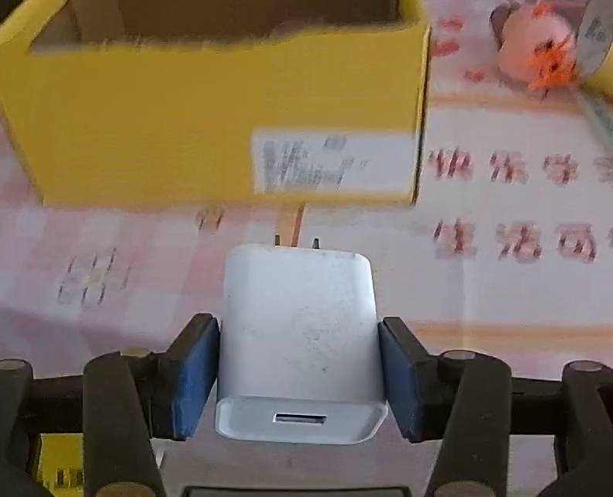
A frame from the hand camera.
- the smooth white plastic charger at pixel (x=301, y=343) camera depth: 130 mm.
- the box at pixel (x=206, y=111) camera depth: 287 mm.
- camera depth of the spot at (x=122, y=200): 344 mm.
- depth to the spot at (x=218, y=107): 286 mm.
